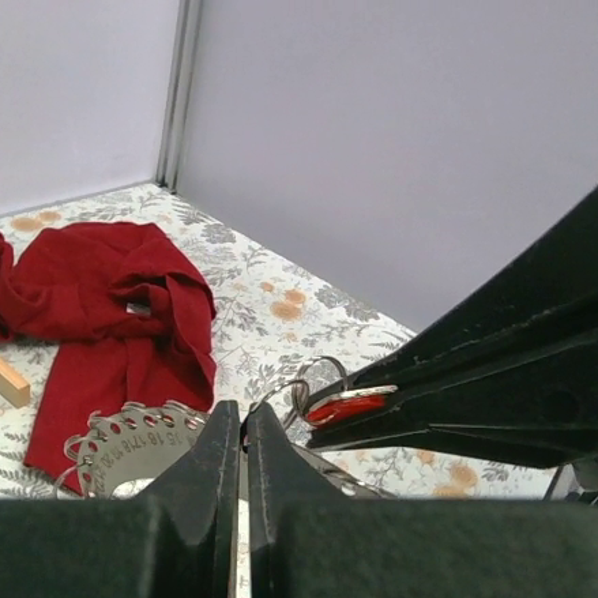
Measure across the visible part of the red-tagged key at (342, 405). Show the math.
True size ≈ 2.7 cm
Edges: (306, 416), (397, 389)
Size in pixels = sqrt((397 - 306)^2 + (416 - 389)^2) = 95 px
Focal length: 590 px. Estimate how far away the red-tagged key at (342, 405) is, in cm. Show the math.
Distance from the camera = focal length * true size / size in pixels = 590 * 2.7 / 95 = 16.8 cm
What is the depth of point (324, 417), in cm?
16.7
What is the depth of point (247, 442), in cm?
11.7
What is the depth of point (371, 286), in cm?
84.8
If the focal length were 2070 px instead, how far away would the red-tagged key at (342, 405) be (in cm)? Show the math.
Distance from the camera = focal length * true size / size in pixels = 2070 * 2.7 / 95 = 58.8 cm
